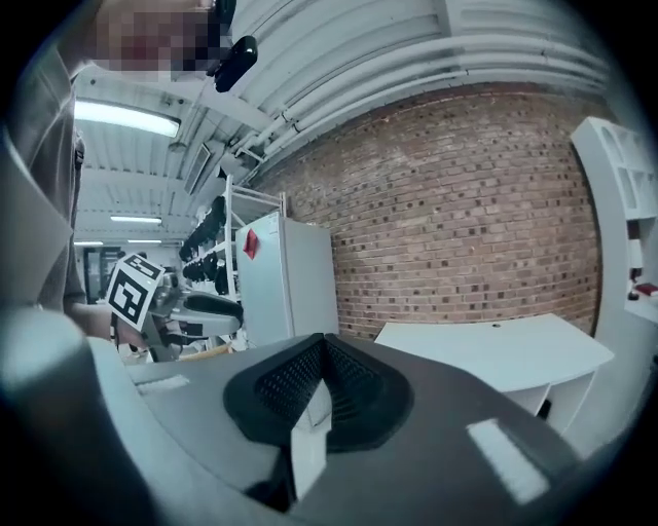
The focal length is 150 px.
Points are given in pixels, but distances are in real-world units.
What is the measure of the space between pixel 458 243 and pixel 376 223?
1.830ft

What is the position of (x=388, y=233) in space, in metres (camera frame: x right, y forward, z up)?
(0.416, 1.048, 0.180)

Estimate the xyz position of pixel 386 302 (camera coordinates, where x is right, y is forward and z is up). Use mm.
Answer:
(413, 1066, -311)

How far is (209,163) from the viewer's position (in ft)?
5.03

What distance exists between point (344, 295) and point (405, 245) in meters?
0.61

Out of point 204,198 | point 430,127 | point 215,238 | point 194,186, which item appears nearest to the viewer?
point 430,127

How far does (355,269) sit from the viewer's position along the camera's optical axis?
1.20m

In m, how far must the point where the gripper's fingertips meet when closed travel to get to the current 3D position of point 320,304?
0.98

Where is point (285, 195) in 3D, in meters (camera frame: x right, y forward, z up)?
(-0.449, 1.522, 0.660)

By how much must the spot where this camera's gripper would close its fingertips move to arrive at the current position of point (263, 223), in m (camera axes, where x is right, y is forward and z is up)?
(-0.361, 0.731, 0.257)

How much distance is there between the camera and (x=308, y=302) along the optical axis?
0.94m

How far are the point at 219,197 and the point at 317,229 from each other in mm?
802

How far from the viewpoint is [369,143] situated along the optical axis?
107.7 centimetres

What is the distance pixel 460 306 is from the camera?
2.585 ft

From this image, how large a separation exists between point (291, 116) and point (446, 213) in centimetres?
141.3

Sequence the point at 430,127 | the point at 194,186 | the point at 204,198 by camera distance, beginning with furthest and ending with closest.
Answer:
the point at 204,198 > the point at 194,186 > the point at 430,127

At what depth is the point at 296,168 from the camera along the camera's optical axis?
1531 millimetres

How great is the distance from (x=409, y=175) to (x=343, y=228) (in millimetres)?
631

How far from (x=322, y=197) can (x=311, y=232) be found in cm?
50.2

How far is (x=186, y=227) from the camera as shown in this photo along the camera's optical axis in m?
4.00

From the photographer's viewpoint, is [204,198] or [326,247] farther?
[204,198]

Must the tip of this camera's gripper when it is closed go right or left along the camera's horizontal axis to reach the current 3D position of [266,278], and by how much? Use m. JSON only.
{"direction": "left", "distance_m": 0.343}

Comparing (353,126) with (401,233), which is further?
(353,126)

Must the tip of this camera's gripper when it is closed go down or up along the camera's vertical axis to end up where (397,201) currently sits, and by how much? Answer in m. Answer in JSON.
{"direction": "up", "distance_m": 0.453}

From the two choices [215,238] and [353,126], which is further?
[215,238]

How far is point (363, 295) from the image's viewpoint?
1163 millimetres

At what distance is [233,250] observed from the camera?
3.565ft
